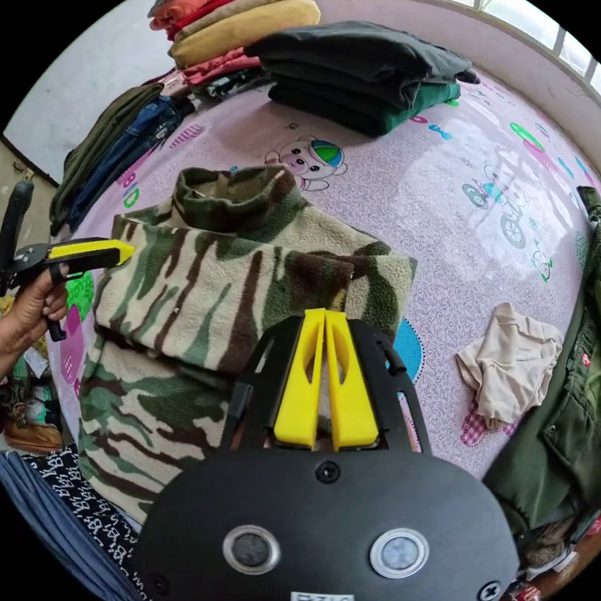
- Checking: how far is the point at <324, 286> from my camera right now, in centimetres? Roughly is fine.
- It's about 21 cm away.
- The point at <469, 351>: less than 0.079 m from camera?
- No
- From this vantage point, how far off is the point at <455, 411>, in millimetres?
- It's roughly 182 mm from the lens.
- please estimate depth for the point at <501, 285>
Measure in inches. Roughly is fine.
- It's 8 in away.
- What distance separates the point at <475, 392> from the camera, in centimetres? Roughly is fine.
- 18 cm or so.
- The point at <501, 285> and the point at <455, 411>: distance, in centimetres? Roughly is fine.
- About 19 cm.
